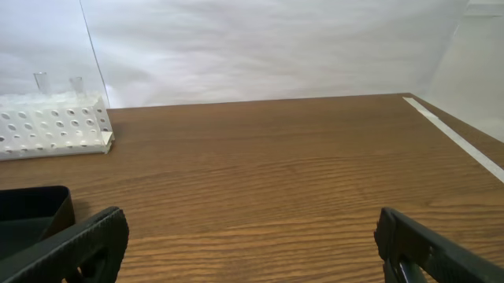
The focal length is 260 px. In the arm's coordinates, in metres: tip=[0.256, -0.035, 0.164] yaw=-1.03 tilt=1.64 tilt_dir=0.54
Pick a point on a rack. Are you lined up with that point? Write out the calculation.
Rack: pixel (50, 129)
Spot straight below the gripper: below the image
Error right in the image ≈ -0.334 m
Error up in the image ≈ 0.266 m
Image right, in the arm's axes = (cos(yaw), sin(yaw)) = (cos(-1.03), sin(-1.03)) = (0.515, -0.857)
Image up, in the arm's axes = (-sin(yaw), cos(yaw)) = (0.857, 0.515)
Move = error right × image right + error up × image up = -0.334 × (0.515, -0.857) + 0.266 × (0.857, 0.515) = (0.056, 0.423) m
New position = tip + move = (0.256, -0.035) + (0.056, 0.423) = (0.312, 0.388) m
Distance to move = √(0.056² + 0.423²) = 0.427 m
Lined up (within 0.02 m)? 0.427 ≥ 0.02, so no
